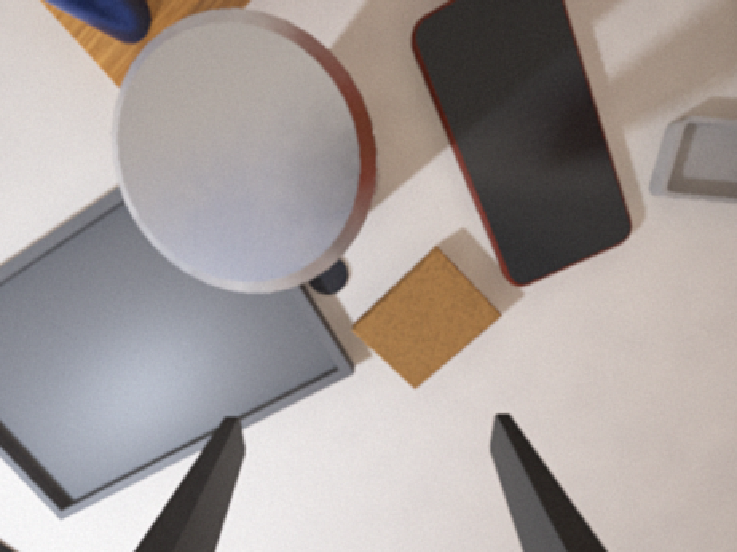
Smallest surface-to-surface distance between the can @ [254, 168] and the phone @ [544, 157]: 3.5 centimetres
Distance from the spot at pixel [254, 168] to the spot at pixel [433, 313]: 14.3 centimetres
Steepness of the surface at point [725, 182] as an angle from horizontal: 0 deg
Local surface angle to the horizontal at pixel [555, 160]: 0 deg
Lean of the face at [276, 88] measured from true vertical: 90 deg
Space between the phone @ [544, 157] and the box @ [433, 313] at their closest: 1.5 centimetres
